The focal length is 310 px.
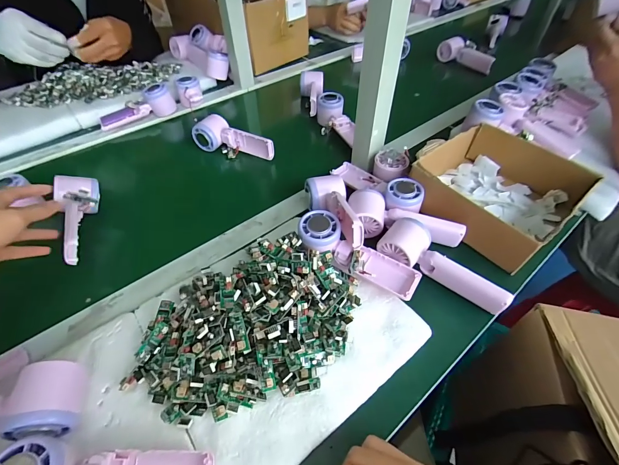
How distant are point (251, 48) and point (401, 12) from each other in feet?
1.694

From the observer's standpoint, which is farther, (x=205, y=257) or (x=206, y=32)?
(x=206, y=32)

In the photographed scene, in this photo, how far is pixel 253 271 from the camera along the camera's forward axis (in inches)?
13.83

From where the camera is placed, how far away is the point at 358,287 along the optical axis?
40.1cm

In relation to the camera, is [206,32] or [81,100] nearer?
[81,100]

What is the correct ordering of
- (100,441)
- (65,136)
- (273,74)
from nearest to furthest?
(100,441)
(65,136)
(273,74)

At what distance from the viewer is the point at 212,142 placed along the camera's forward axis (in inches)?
23.45

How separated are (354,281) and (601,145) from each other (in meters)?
0.589

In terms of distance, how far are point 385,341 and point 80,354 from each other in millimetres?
344

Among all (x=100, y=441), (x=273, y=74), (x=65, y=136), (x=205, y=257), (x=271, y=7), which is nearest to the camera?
(x=100, y=441)

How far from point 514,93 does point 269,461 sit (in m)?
0.692

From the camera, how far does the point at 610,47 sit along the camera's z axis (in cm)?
52.9

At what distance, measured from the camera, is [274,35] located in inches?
31.47

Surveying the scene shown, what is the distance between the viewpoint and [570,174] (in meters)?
0.465

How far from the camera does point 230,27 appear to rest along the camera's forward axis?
67.9cm

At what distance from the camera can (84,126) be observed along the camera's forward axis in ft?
2.191

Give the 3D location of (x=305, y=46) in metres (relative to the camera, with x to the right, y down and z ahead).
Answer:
(-0.010, -0.544, 0.901)

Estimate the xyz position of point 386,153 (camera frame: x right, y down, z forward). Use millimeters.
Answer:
(127, -130, 510)

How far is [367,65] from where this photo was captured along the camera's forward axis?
0.445m

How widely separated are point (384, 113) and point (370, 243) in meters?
0.213

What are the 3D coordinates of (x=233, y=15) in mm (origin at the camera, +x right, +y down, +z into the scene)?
(-164, -470, 666)

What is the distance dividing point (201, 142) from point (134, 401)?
450mm

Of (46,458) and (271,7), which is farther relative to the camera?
(271,7)
